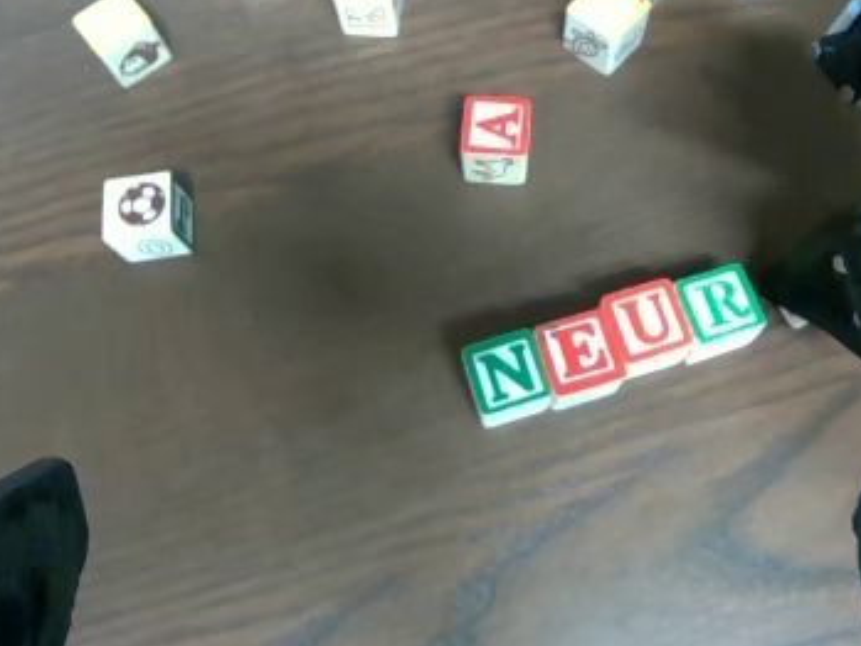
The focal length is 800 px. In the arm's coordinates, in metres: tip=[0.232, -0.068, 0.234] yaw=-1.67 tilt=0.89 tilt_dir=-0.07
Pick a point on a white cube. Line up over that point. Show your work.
White cube: pixel (144, 215)
Where the gripper would land: (479, 564)
Offset right in the picture: about -0.145 m
Offset up in the picture: about 0.136 m
Picture right, in the arm's axes = (cos(yaw), sin(yaw)) = (cos(-1.67), sin(-1.67)) = (-0.099, -0.995)
Picture up, in the arm's axes = (-sin(yaw), cos(yaw)) = (0.995, -0.099)
Move = offset right * picture right + offset up * picture up = -0.145 * (-0.099, -0.995) + 0.136 * (0.995, -0.099) = (0.150, 0.131) m
Goal = tip + move = (0.232, -0.068) + (0.150, 0.131) = (0.382, 0.063) m
Length of the move = sqrt(0.150^2 + 0.131^2) = 0.199 m
Lined up already (within 0.02 m)? 0.199 >= 0.02, so no
